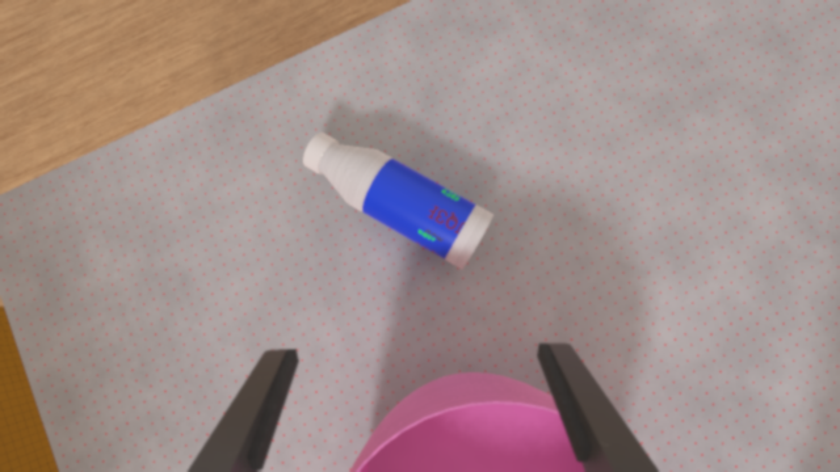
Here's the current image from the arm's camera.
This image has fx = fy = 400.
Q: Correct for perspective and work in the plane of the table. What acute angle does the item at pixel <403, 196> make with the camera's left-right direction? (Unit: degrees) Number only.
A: 30
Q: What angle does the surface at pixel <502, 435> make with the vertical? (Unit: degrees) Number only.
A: 90
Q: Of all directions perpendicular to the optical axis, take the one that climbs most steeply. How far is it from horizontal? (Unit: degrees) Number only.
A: 8
